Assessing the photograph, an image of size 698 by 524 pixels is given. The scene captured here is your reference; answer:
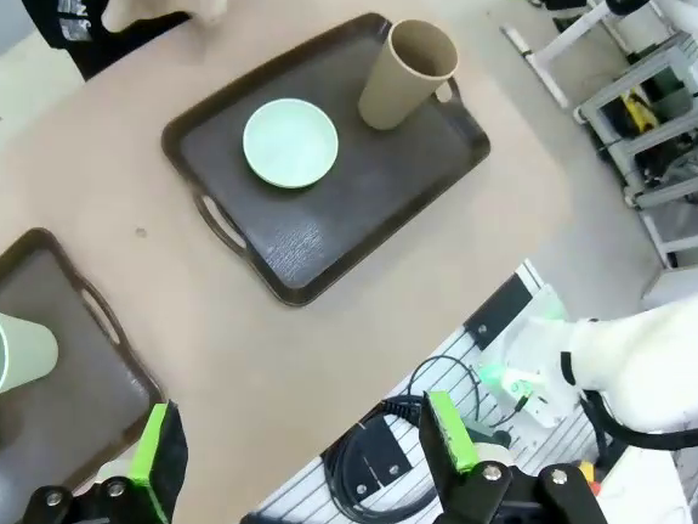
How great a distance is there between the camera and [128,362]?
472 mm

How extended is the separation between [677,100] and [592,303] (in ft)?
4.076

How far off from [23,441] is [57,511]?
50.8 cm

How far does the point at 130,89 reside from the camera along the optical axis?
0.525m

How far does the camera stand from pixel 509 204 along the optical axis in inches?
25.63

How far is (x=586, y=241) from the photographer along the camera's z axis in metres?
1.813

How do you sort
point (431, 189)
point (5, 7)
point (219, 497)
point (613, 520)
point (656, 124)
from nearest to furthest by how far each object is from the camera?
1. point (219, 497)
2. point (431, 189)
3. point (613, 520)
4. point (5, 7)
5. point (656, 124)

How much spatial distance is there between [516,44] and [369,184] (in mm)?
1775

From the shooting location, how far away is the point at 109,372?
46.4cm

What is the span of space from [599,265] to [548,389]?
140.5 centimetres

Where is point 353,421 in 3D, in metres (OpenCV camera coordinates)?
(0.007, 0.203, 0.539)

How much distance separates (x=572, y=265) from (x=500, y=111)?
1334mm

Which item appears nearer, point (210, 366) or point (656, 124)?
point (210, 366)

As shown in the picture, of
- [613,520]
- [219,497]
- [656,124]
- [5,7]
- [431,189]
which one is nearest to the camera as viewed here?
[219,497]

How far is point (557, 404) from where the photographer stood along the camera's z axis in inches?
27.64

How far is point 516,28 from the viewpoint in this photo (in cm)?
190.5

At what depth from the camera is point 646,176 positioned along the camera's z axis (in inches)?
70.67

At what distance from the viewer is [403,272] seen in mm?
587

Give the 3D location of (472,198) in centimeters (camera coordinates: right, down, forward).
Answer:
(18.4, -9.4, 63.4)

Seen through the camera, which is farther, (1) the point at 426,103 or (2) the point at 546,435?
(2) the point at 546,435

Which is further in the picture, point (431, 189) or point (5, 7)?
point (5, 7)

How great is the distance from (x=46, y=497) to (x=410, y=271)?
0.536 meters

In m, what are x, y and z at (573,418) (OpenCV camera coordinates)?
(0.471, 0.320, 0.797)
